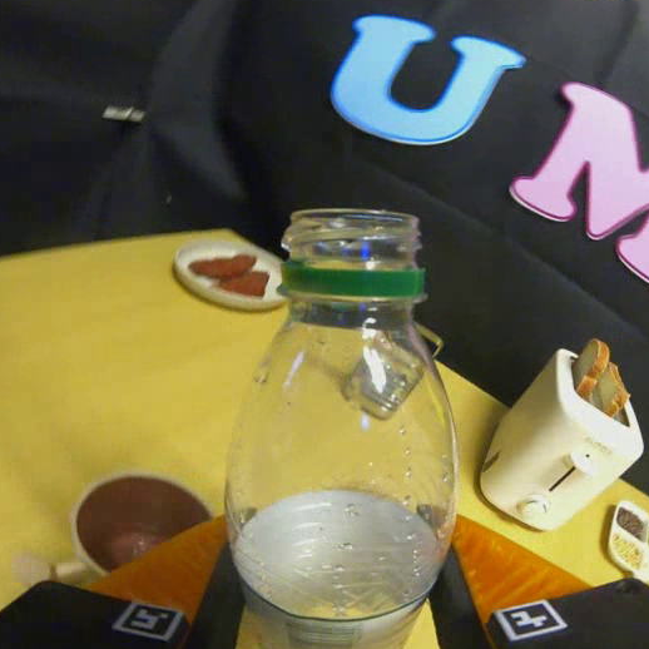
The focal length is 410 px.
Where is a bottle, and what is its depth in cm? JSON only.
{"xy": [340, 461], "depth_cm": 8.8}
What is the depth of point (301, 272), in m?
0.088
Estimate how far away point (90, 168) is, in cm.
74.6
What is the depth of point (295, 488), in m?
0.089
